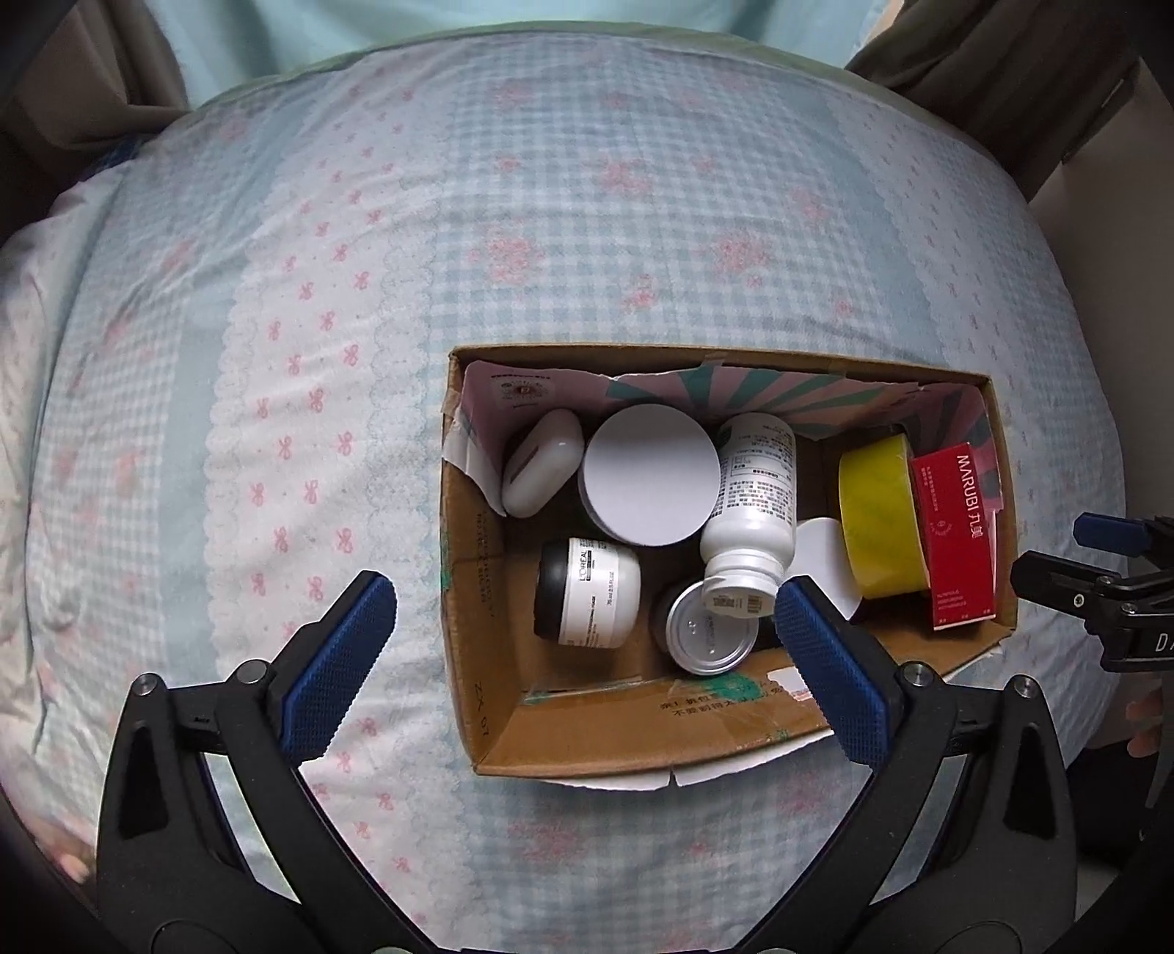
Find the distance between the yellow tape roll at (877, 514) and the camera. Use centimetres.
The depth is 20 cm.
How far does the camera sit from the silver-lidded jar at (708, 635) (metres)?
It's 0.22 m away.
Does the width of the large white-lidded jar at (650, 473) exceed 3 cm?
yes
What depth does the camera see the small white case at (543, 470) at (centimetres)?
Approximately 22 cm.
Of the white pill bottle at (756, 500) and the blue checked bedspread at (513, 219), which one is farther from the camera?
The blue checked bedspread.
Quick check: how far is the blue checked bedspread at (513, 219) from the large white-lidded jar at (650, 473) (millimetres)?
Approximately 219 mm.
